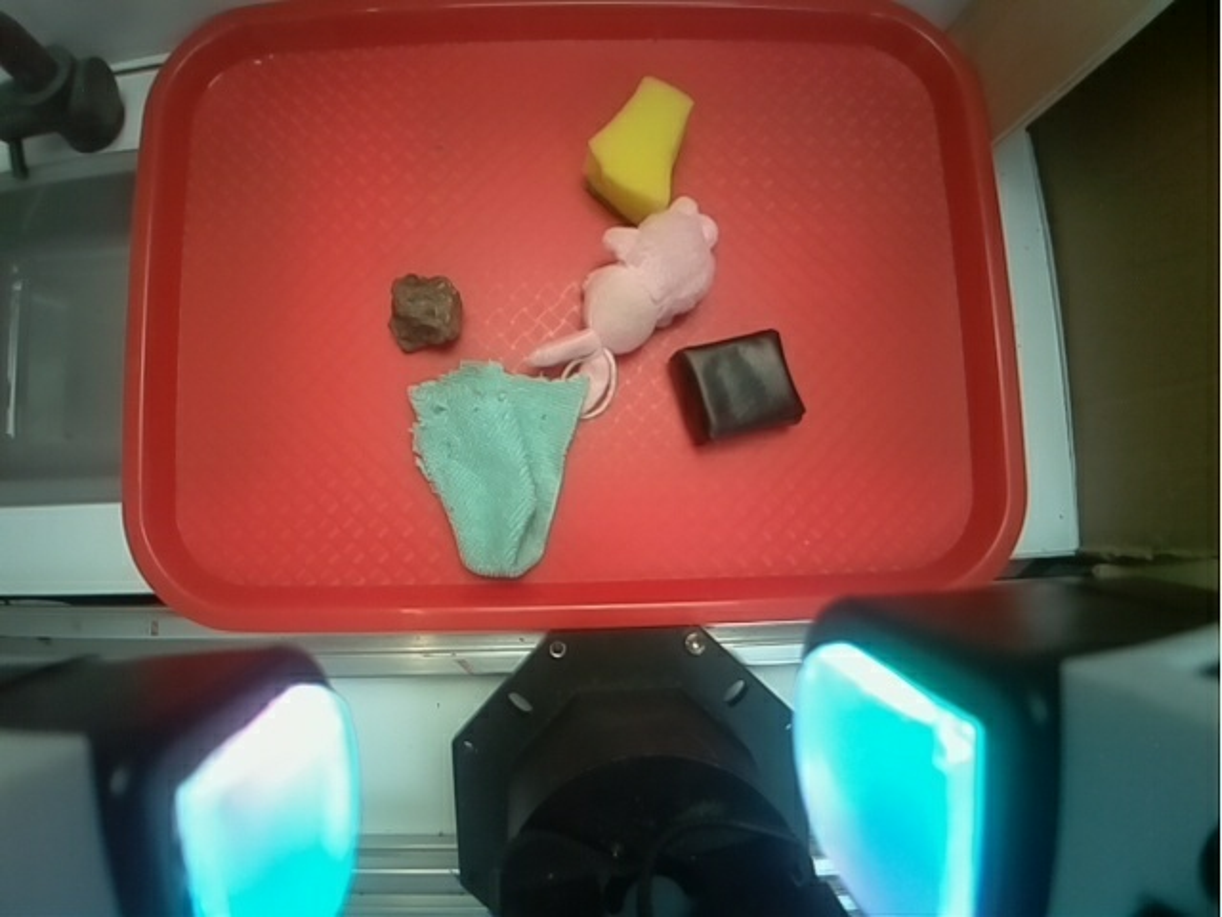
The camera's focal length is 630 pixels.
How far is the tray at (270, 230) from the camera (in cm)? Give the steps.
Physical size: about 40.2 cm
Opposite edges: (130, 316), (1011, 316)
Apparent size = 1011 - 130 = 881 px
Distance from the camera = focal length * physical size / apparent size = 630 * 40.2 / 881 = 28.7 cm
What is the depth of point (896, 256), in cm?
29.5
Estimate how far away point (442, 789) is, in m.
0.276
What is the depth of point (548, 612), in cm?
26.7
